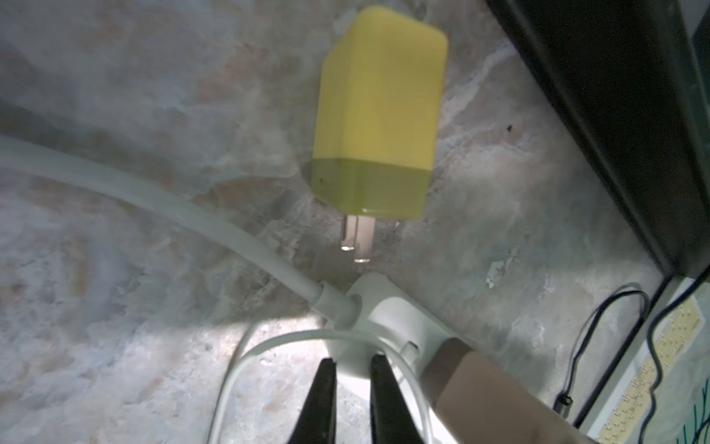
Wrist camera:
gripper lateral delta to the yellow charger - right 0.008 m
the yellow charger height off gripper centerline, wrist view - up 0.094 m
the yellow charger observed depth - 0.059 m
